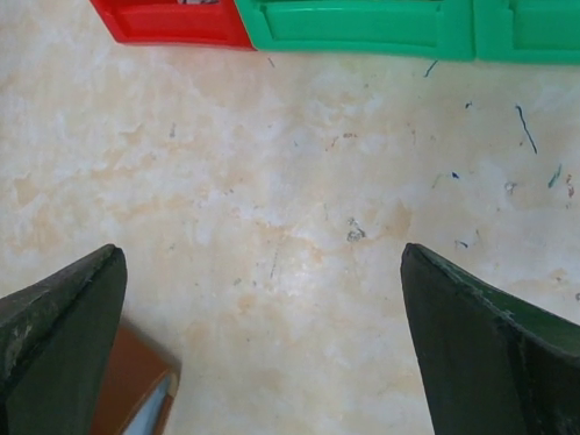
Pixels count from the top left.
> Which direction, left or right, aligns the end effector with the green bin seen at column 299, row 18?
right
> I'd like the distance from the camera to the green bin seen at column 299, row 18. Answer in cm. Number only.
25.3
